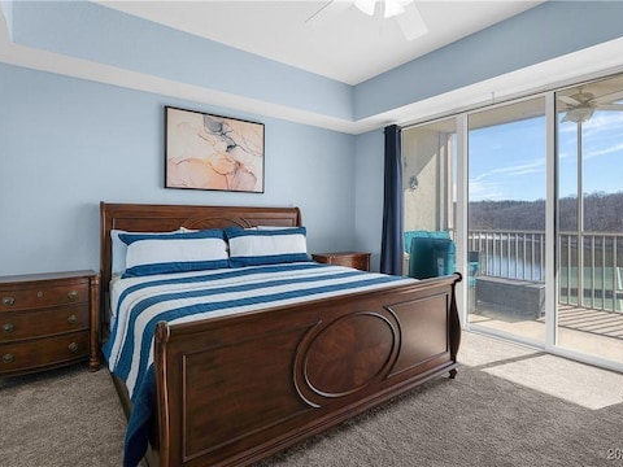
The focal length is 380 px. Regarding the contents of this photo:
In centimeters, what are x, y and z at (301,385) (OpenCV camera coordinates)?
(-4, 77, 191)

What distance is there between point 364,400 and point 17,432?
1893 millimetres

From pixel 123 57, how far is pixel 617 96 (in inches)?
155

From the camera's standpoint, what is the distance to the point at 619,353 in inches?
115

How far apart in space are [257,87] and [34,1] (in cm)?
168

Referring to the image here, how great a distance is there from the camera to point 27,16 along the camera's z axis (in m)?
2.73

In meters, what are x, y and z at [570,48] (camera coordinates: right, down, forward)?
(1.82, -1.30, 2.46)

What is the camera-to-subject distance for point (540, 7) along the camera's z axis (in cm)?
263

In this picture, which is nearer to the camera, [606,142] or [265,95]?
[606,142]

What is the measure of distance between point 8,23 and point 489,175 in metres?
3.97

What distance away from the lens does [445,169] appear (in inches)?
160

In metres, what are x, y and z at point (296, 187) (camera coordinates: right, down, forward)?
(-0.16, -0.55, 4.54)

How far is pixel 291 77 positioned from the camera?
3948mm

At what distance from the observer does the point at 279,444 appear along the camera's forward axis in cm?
180

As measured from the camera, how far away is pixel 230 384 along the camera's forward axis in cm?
168

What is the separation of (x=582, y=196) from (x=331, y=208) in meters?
2.75

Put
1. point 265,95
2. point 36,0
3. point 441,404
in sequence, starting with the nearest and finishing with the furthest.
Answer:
1. point 441,404
2. point 36,0
3. point 265,95

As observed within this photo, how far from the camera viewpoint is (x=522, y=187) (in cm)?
343

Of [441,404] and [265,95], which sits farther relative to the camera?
[265,95]

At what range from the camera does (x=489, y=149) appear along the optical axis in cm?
370

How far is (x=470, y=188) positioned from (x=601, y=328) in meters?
1.86

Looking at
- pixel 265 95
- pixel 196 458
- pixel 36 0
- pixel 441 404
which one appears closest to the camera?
pixel 196 458

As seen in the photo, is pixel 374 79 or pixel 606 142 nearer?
pixel 606 142
